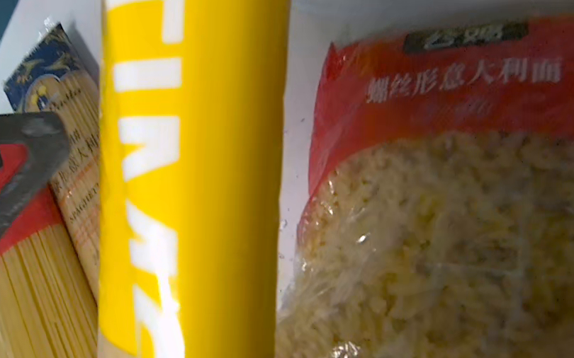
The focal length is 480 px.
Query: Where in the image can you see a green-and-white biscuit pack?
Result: Not found.
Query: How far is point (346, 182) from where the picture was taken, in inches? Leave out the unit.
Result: 9.3
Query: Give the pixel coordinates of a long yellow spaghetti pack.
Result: (187, 88)
